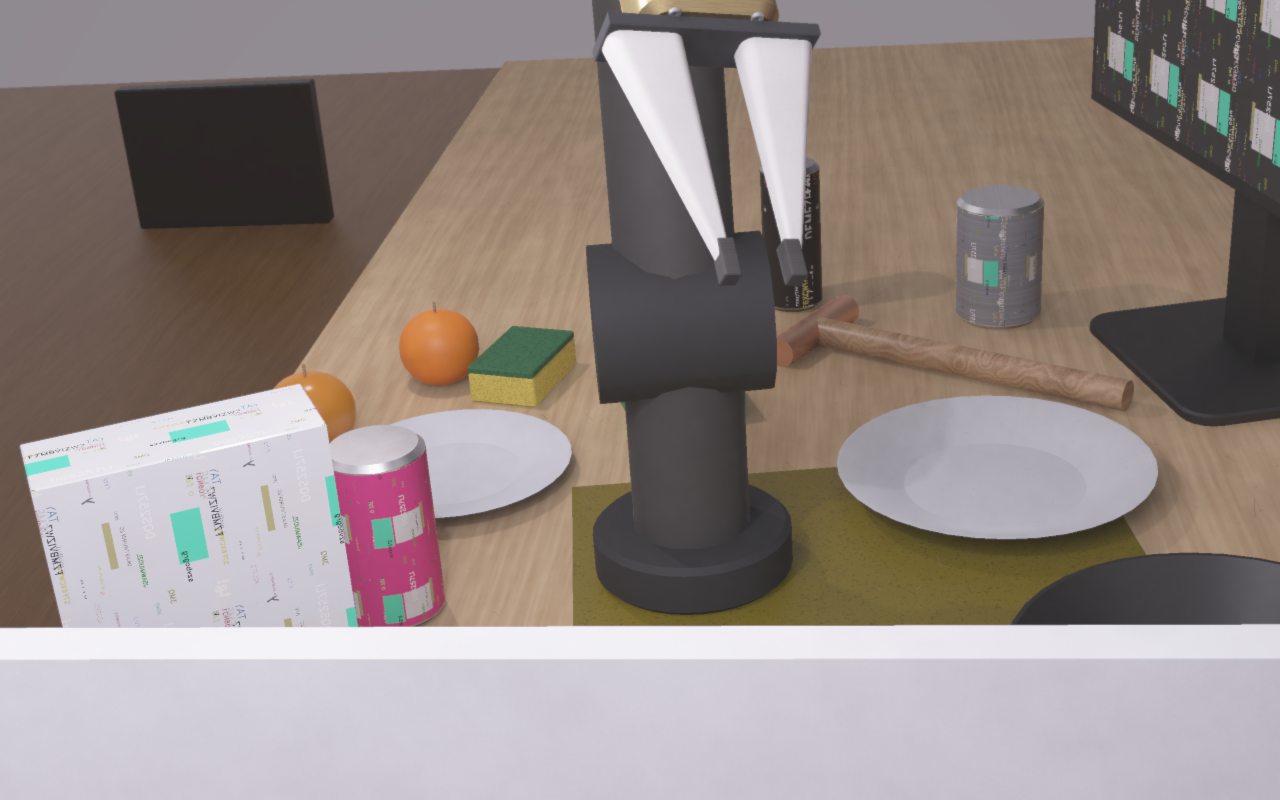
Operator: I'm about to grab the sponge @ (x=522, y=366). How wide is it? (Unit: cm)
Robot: Approximately 9 centimeters.
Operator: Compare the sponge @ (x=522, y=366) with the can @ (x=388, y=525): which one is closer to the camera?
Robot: Closer: the can
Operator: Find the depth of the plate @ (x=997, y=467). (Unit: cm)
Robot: 128 centimeters.
